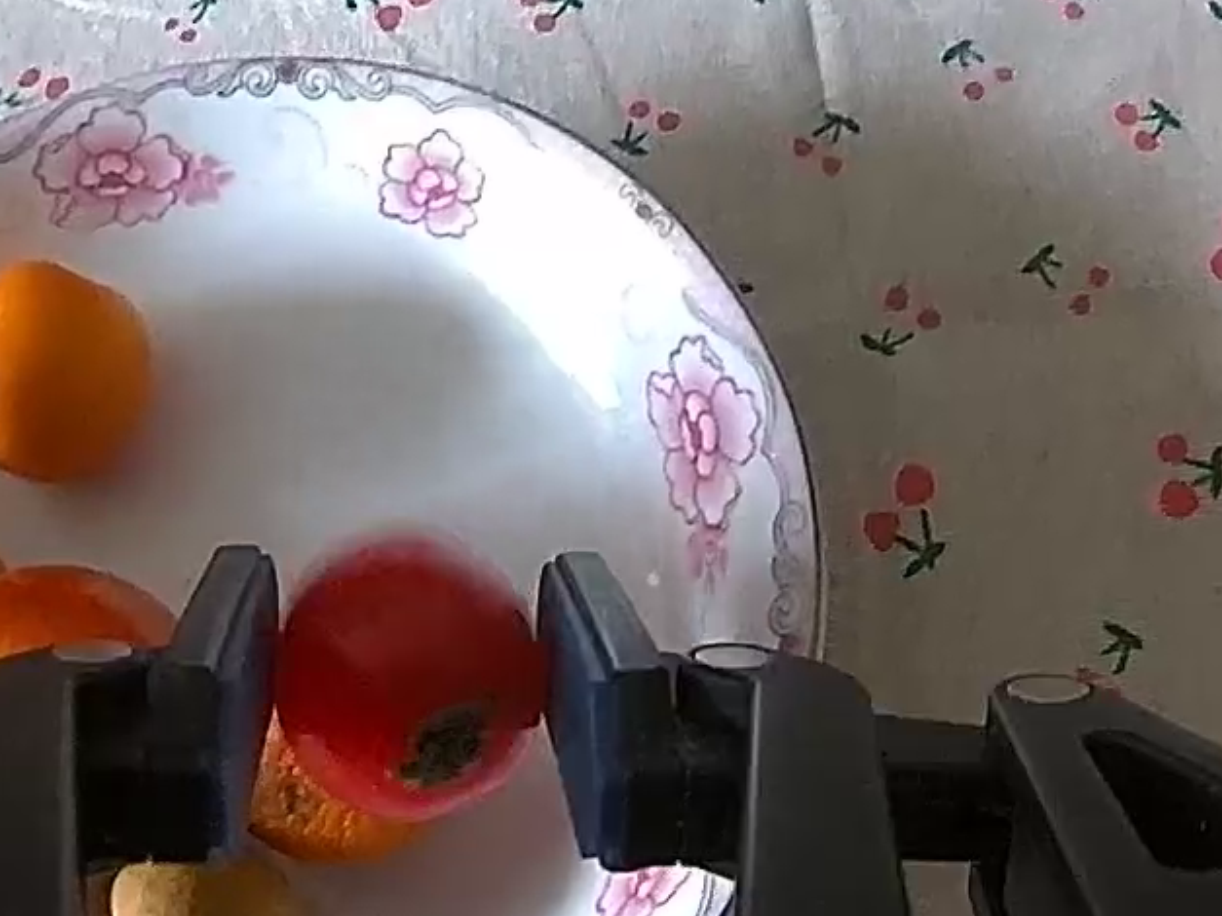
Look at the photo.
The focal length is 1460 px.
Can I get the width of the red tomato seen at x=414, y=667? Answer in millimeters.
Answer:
The real-world width of the red tomato seen at x=414, y=667 is close to 25 millimeters.
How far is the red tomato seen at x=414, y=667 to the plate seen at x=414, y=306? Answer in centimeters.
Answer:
From the red tomato seen at x=414, y=667 to the plate seen at x=414, y=306 it is 10.7 centimeters.
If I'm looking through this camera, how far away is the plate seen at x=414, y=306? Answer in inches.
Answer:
In this image, the depth of the plate seen at x=414, y=306 is roughly 9.2 inches.
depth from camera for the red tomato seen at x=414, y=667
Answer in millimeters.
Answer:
The red tomato seen at x=414, y=667 has a depth from the camera of 130 millimeters.
